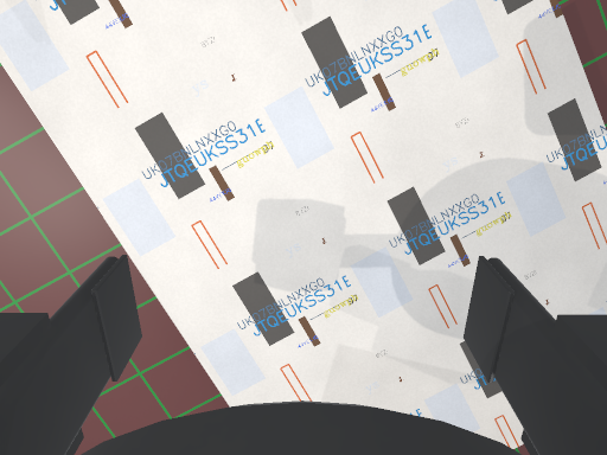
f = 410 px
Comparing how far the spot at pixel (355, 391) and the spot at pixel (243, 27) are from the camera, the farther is the spot at pixel (355, 391).
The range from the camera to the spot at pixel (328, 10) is 13.2 cm.
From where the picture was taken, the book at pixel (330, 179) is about 14.2 cm away.
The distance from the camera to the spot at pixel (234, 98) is 13.5 cm.
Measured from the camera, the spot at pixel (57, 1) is 12.7 cm away.
